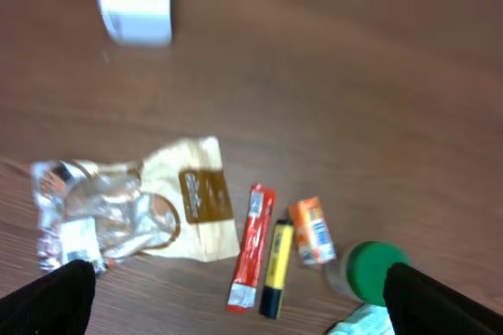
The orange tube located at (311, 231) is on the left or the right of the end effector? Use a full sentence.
The orange tube located at (311, 231) is positioned to the gripper's right.
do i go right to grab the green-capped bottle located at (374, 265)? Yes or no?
Yes.
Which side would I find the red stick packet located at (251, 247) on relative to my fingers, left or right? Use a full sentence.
From the hand's current position, the red stick packet located at (251, 247) is to the right.
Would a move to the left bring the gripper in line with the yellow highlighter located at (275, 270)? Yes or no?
No.
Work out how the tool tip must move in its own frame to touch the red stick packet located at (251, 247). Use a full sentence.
In the end effector's own frame, reaching the red stick packet located at (251, 247) takes a move of 0.010 meters to the right, 0.175 meters down and 0.227 meters forward.
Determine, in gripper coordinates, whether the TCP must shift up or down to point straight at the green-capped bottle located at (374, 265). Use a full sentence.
In the gripper's own frame, the vertical direction toward the green-capped bottle located at (374, 265) is down.
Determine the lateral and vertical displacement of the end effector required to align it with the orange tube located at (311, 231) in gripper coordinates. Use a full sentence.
In the end effector's frame, pointing the fingers straight at the orange tube located at (311, 231) calls for a shift of 0.079 meters to the right and 0.141 meters down.
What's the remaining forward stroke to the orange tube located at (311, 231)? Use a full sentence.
Along where the gripper points, the separation between its tips and the orange tube located at (311, 231) is 0.214 meters.
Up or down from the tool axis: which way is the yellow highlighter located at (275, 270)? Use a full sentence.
In gripper coordinates, pointing straight at the yellow highlighter located at (275, 270) requires the gripper to move down.
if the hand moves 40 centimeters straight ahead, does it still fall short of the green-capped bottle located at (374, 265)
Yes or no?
No.
